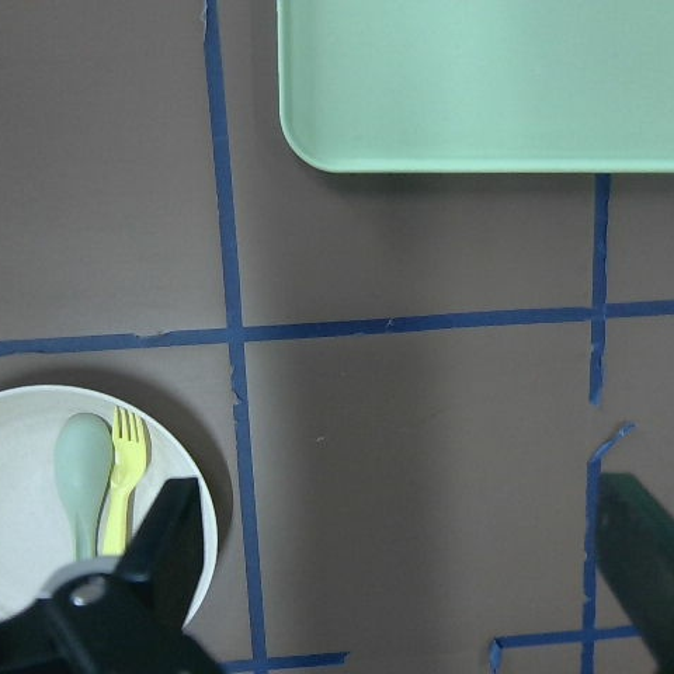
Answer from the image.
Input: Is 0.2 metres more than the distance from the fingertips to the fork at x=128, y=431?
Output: Nope.
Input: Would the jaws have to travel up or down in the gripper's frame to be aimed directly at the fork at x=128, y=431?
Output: Down.
